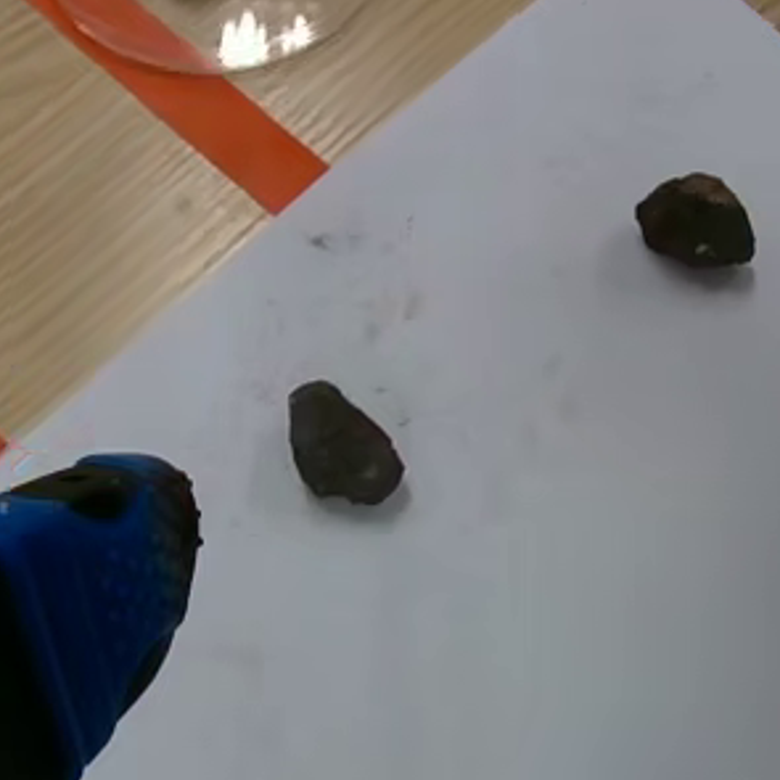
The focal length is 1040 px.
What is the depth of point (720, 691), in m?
0.225
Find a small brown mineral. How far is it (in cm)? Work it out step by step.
Location: (691, 215)
Endpoints: (644, 237), (744, 212)
Size in the image = √((744 - 644)² + (237 - 212)²) = 103 px
Physical size ≈ 2.4 cm
Distance = focal length · physical size / size in the image = 1040 · 2.4 / 103 = 24.2 cm
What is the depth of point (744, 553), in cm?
23.5
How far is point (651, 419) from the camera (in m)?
0.243
